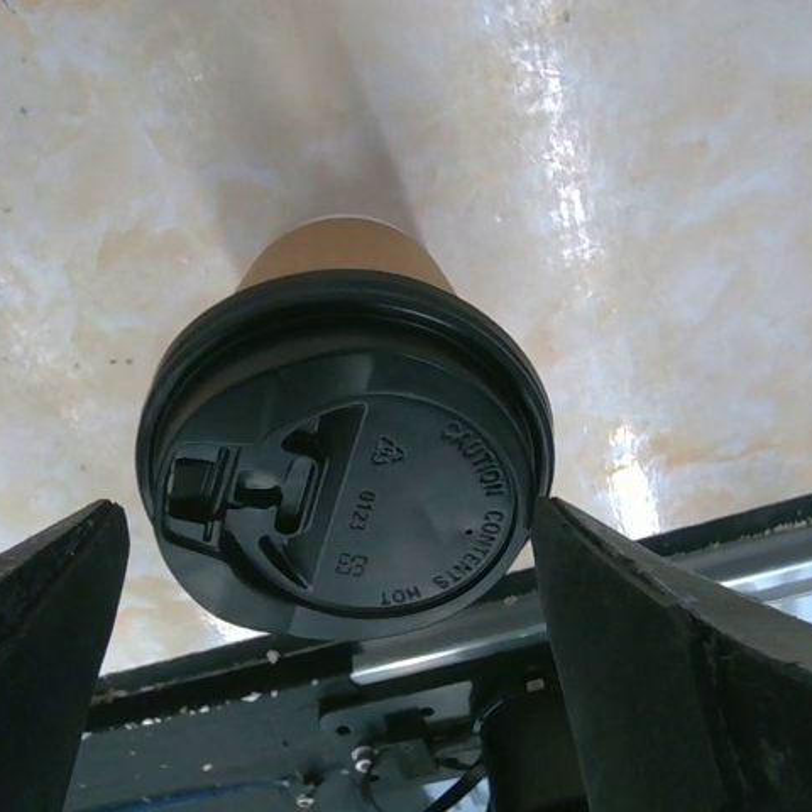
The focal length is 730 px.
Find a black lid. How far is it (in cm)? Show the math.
Location: (345, 455)
Edges: (137, 455), (550, 455)
Size in pixels = 550 - 137 = 413 px
Actual size ≈ 8.4 cm
Distance from the camera = focal length * actual size / size in pixels = 730 * 8.4 / 413 = 14.8 cm
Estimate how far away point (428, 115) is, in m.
0.204
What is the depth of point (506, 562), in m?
0.158
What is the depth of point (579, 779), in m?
0.270
